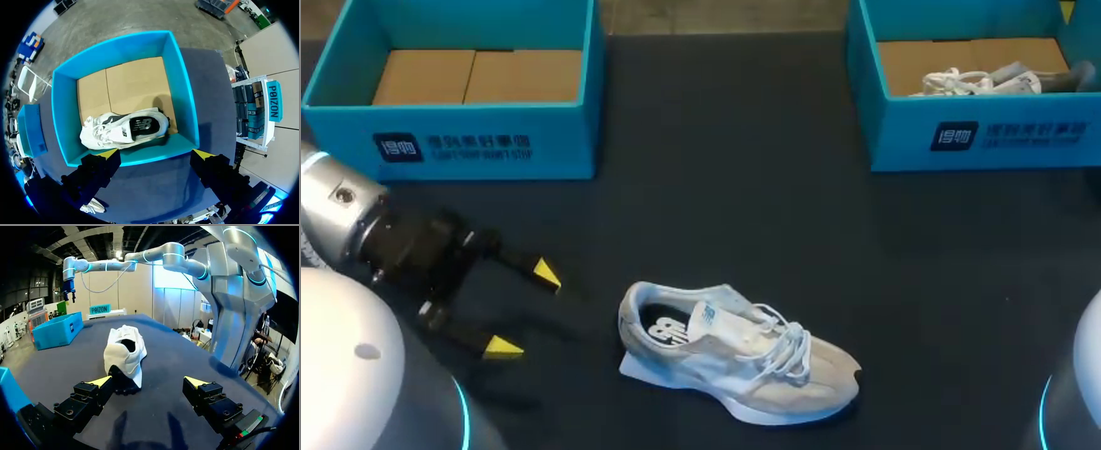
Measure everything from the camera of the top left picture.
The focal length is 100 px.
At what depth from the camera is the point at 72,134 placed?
9.33 inches

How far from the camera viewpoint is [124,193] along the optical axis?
12.97 inches

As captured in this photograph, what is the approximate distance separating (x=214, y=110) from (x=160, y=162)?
0.295 m

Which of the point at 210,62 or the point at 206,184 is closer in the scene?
the point at 206,184

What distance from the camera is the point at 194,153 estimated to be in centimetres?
9.6

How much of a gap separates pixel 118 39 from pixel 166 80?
209mm

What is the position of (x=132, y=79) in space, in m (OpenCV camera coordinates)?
(-0.079, -0.122, 0.314)

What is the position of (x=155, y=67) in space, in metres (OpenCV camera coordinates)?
(-0.001, -0.167, 0.318)

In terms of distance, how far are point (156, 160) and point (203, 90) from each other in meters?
0.305

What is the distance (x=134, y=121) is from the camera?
265 millimetres

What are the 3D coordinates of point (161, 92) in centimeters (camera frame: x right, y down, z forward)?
(2.0, -7.5, 32.5)

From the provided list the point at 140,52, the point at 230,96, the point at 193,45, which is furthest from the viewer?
the point at 193,45

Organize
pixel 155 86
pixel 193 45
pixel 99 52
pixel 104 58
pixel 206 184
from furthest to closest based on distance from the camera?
pixel 193 45
pixel 155 86
pixel 104 58
pixel 99 52
pixel 206 184

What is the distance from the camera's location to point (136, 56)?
28.3 cm

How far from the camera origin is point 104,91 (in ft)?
1.004

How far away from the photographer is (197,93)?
0.342 metres

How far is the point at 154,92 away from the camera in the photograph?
0.323 m

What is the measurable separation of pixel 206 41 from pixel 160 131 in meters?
1.692

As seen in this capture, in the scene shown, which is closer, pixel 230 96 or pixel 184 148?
pixel 184 148

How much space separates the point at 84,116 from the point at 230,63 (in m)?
1.992

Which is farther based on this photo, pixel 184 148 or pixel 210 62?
pixel 210 62

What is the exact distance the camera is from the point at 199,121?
34.6cm

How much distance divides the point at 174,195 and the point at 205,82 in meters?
0.527
